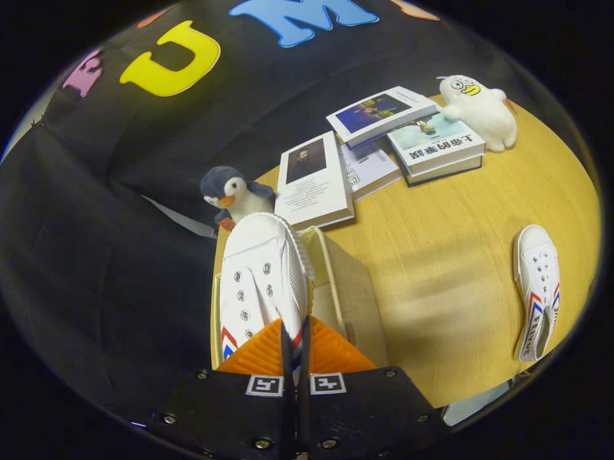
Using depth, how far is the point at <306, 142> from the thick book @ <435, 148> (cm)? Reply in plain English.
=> The distance from the point at <306, 142> to the thick book @ <435, 148> is 34 centimetres.
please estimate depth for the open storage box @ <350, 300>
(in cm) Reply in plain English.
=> The camera is separated from the open storage box @ <350, 300> by 20 centimetres.
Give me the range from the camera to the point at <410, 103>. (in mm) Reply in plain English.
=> From the viewpoint of this photo, the point at <410, 103> is 330 millimetres away.
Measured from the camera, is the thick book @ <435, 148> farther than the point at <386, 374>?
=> yes
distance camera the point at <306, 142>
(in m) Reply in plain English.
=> The z-distance from the camera to the point at <306, 142> is 0.52 metres.
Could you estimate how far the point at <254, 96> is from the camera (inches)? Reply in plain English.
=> The point at <254, 96> has a depth from the camera of 20 inches.
